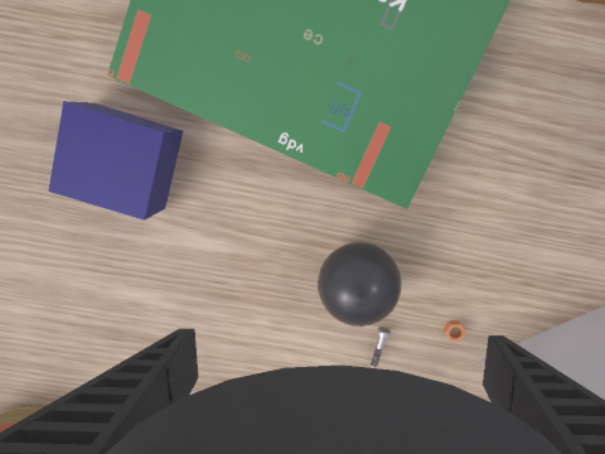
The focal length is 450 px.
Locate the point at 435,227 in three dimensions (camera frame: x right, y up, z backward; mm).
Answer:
(68, 0, -224)

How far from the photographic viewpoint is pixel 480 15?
18.0 cm

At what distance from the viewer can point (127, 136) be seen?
0.651 ft

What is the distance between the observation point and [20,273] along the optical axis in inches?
9.66

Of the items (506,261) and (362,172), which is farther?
(506,261)

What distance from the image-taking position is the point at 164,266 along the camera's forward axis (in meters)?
0.24

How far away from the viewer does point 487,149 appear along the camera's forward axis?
213mm

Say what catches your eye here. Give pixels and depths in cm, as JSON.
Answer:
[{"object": "ball", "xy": [359, 284], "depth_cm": 19.3}, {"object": "block", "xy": [114, 159], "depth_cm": 20.1}, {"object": "bolt", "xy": [380, 344], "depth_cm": 23.5}, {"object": "nut", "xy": [458, 334], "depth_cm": 23.4}]

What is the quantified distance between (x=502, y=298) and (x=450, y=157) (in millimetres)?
81

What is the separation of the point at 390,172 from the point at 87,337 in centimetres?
18.3

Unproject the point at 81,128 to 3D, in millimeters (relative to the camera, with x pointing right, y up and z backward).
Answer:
(-93, 42, -199)

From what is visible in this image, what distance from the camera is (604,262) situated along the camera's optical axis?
22.1 centimetres

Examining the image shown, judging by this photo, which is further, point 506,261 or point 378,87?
point 506,261

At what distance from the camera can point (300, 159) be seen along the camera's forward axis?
7.88 inches

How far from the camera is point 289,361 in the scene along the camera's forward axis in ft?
0.81

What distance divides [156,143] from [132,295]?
89mm

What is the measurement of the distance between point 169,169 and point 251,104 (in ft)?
0.18
